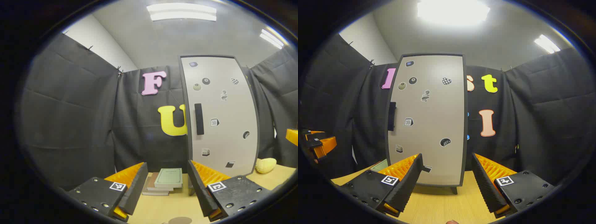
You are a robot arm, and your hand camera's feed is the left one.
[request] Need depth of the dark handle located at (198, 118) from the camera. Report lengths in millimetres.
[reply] Around 380 millimetres.
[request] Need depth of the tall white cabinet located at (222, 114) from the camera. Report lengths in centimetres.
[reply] Roughly 36.9 centimetres.
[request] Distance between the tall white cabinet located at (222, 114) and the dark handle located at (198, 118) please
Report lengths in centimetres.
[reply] Roughly 13.0 centimetres in a straight line.
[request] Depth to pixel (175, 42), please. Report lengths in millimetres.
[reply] Maybe 1880 millimetres.
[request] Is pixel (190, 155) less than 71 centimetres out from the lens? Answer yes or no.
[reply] Yes.
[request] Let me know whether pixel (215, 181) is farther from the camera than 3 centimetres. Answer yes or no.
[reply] Yes.
